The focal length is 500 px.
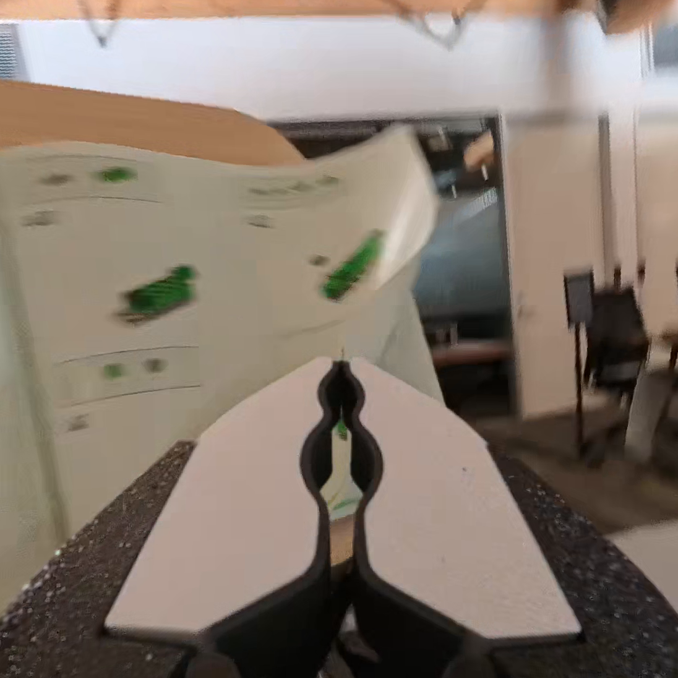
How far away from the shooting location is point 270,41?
373.7cm

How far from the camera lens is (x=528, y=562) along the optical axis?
0.07 meters

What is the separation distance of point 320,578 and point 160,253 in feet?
0.61

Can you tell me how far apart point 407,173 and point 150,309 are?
16.8cm

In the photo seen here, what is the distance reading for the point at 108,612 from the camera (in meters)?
0.06

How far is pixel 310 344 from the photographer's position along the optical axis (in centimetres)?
24.7

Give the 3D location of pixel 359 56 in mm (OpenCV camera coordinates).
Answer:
(154, -2005, 3885)

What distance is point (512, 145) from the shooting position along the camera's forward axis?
419.8 cm

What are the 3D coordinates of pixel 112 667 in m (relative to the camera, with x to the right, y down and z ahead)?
(-0.027, 0.039, 0.055)

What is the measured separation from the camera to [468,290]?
414.4cm

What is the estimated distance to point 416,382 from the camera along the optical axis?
27.6 cm

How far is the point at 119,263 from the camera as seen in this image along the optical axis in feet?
0.69

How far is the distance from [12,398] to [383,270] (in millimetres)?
183

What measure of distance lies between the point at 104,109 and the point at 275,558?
9.27 inches

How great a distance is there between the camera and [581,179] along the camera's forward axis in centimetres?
434.1

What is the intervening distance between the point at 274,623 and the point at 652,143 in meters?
5.39

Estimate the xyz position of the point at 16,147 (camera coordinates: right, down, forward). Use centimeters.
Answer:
(-12.8, -7.5, 20.9)
